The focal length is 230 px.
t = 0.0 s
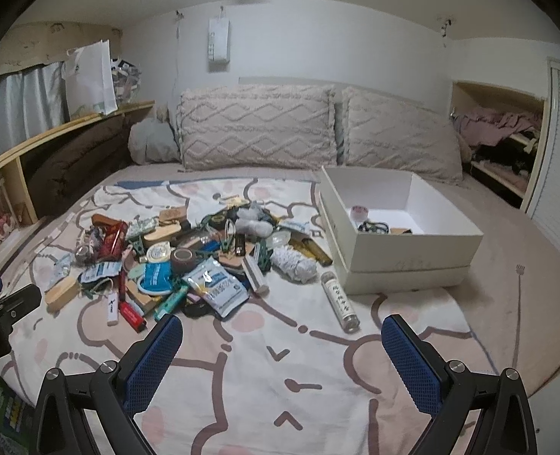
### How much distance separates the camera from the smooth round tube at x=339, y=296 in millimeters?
319 millimeters.

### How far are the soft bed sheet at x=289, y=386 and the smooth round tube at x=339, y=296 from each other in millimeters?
150 millimeters.

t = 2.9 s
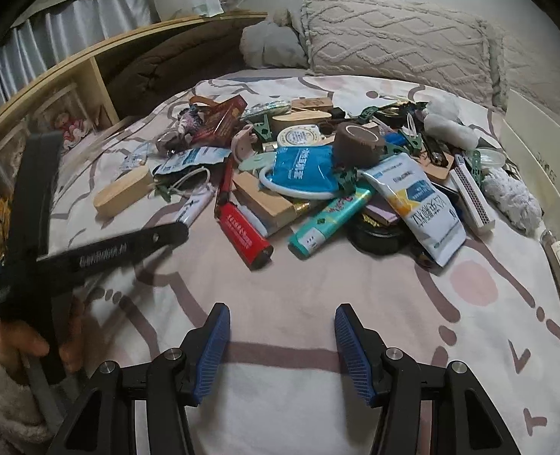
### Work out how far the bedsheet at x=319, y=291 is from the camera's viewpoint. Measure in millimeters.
138 millimeters.

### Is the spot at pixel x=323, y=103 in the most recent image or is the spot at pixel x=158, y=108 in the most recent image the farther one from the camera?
The spot at pixel x=158, y=108 in the most recent image.

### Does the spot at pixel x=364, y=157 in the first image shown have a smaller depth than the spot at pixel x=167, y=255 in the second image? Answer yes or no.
No.

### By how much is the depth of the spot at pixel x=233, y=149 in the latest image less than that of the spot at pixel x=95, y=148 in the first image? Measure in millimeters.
433 millimeters.

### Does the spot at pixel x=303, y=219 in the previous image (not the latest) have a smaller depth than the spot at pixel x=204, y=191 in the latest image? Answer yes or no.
No.

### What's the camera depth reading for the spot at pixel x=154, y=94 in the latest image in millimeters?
539 millimeters.

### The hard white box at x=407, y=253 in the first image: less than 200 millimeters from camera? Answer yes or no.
No.

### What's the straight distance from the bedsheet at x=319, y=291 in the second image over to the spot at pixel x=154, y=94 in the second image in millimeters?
711 millimeters.

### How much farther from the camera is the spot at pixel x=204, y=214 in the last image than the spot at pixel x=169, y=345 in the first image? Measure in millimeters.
127 millimeters.

